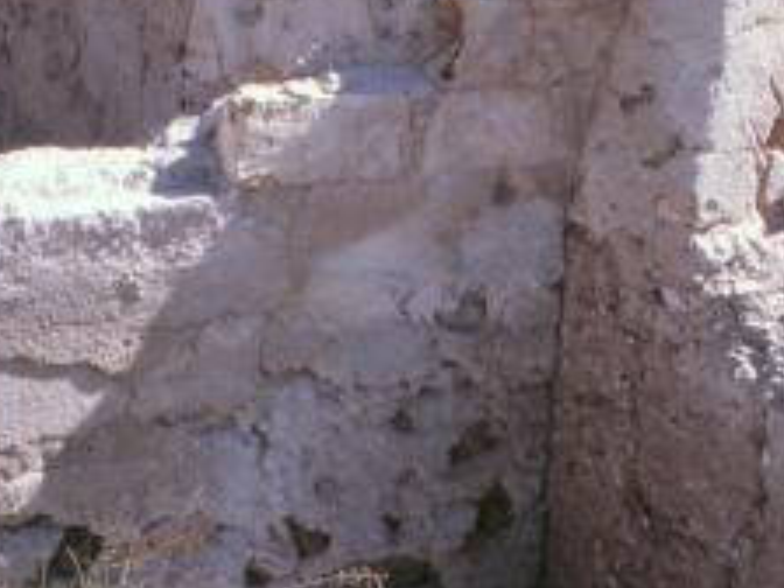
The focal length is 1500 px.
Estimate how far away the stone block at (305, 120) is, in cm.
224.0
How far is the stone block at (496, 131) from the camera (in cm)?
235.0
